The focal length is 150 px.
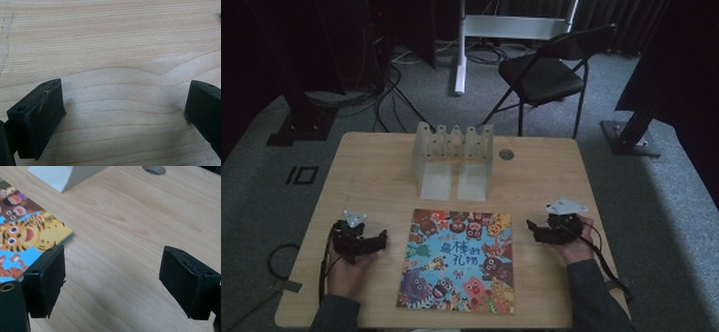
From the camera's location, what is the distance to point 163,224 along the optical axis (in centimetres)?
22.0

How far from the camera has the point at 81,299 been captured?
14.3 centimetres

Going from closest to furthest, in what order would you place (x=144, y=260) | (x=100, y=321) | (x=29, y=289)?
(x=29, y=289) → (x=100, y=321) → (x=144, y=260)

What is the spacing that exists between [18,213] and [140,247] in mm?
154

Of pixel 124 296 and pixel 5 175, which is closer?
pixel 124 296

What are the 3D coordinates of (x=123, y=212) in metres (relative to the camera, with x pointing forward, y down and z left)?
(0.217, -0.052, -0.019)

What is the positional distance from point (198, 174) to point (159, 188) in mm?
117

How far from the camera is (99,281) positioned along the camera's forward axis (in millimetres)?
157

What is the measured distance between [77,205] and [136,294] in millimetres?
140

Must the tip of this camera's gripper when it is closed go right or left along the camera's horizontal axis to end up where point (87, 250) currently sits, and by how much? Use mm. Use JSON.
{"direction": "left", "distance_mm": 25}

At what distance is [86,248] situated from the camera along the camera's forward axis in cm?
17.4

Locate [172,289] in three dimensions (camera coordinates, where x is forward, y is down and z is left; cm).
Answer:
(8.7, 2.3, -3.5)

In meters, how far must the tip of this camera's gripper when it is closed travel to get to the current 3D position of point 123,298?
0.059

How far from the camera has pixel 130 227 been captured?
20.4 centimetres

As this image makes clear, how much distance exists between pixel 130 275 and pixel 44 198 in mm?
157

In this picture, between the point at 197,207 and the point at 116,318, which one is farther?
the point at 197,207

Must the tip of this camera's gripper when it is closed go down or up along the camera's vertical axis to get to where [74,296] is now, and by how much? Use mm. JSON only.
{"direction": "down", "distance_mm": 37}

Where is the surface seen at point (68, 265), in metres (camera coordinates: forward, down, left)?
(0.159, 0.018, 0.046)

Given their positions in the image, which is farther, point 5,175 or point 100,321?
point 5,175

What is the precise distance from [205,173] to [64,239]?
1.069 feet

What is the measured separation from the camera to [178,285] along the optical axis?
0.268ft

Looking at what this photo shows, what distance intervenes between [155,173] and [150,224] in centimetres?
14.3

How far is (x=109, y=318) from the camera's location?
0.139 m

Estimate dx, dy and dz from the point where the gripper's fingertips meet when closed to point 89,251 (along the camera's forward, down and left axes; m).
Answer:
(0.061, -0.006, 0.024)

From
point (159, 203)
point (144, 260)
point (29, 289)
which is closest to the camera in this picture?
point (29, 289)

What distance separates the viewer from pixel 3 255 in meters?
0.139

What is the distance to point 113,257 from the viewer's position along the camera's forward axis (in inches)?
6.90
